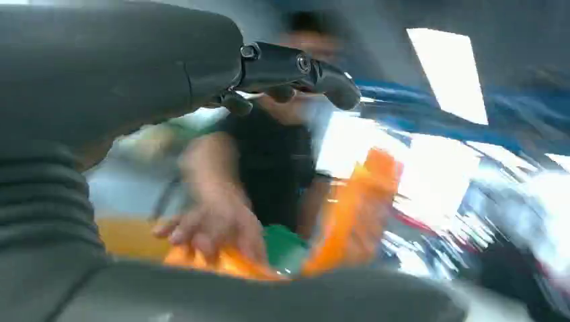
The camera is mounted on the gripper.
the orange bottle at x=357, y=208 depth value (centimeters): 51
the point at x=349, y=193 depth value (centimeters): 52
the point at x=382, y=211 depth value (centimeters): 55
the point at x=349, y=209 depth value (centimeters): 51
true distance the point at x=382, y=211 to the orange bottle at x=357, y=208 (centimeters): 7
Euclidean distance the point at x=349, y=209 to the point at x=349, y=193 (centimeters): 3
